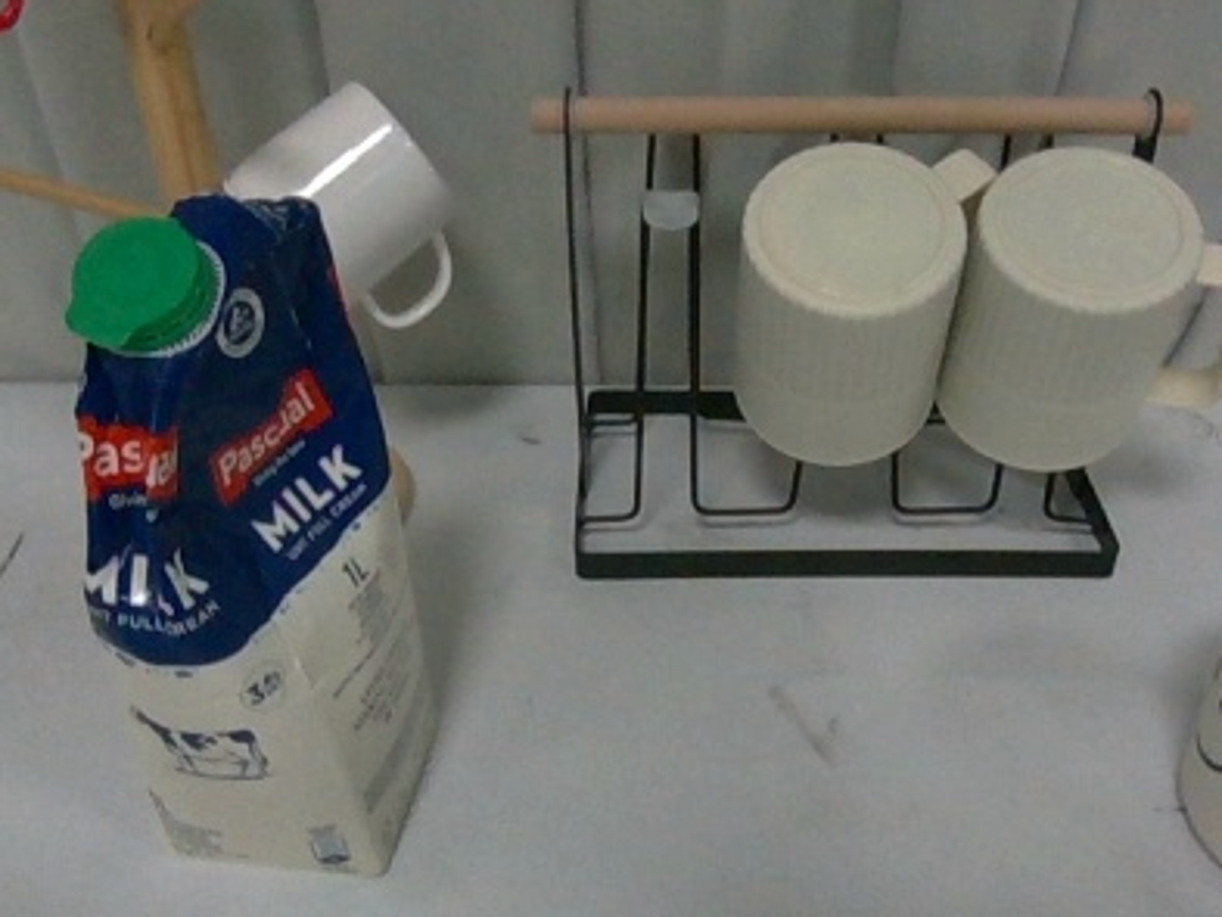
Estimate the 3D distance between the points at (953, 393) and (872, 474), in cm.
5.5
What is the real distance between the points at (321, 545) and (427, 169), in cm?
19.2
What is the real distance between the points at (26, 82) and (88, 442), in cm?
30.0
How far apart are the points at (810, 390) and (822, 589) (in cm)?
10.4
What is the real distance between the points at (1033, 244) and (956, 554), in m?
0.144
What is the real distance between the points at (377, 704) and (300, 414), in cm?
9.3
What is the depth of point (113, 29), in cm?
41.8
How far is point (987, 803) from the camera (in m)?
0.423
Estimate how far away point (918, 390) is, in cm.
44.6
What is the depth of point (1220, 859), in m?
0.385
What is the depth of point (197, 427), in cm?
29.6
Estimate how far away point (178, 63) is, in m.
0.423
